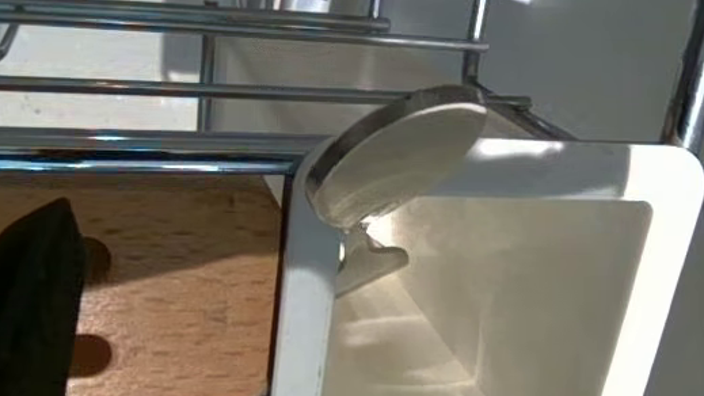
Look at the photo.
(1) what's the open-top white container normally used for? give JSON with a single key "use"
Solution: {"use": "holding things"}
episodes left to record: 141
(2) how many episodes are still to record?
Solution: There are 141 episodes left to record.
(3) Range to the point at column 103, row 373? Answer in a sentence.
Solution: The camera sees the point at column 103, row 373 at a depth of 15.5 centimeters.
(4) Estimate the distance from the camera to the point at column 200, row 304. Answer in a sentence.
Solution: The distance from the camera to the point at column 200, row 304 is 15.5 centimeters.
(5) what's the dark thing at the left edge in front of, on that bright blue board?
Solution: board's brown, not blue
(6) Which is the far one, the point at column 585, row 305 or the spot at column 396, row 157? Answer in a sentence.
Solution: Between the spot at column 396, row 157 and the point at column 585, row 305, the one that lies farther from the camera is the point at column 585, row 305.
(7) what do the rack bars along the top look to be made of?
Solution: shiny metal, maybe chromed
